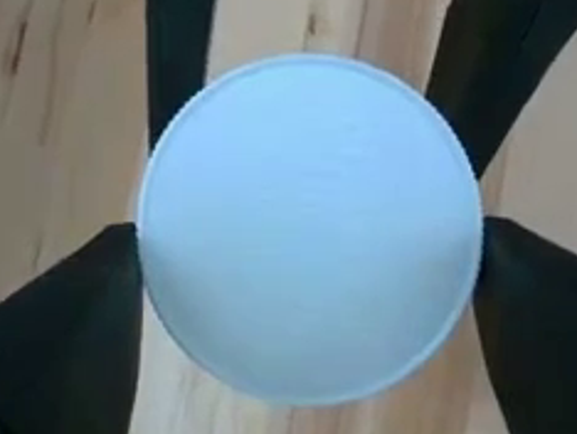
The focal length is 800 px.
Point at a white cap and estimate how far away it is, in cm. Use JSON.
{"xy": [311, 220], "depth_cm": 10.0}
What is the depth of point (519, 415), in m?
0.091
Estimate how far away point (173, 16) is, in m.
0.130
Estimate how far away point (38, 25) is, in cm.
43.1
